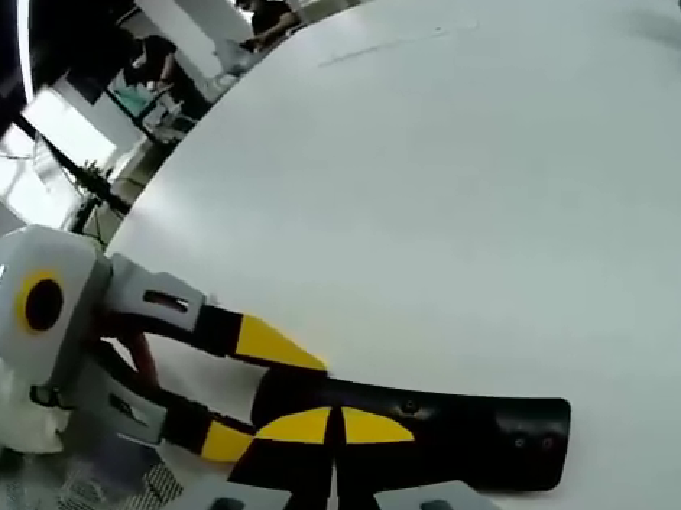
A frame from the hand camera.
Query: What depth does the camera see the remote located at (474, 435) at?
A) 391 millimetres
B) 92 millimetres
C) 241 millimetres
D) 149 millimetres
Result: B)
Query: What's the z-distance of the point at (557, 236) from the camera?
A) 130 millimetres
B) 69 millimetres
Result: A)
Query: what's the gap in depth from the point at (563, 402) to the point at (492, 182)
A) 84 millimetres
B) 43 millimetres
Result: A)
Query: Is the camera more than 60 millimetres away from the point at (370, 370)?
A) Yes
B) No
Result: A)
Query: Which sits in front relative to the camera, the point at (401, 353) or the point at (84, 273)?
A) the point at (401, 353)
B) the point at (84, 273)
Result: B)
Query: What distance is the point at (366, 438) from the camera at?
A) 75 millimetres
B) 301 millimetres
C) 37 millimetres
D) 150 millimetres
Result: A)
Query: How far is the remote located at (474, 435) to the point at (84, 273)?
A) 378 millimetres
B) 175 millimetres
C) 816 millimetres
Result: B)
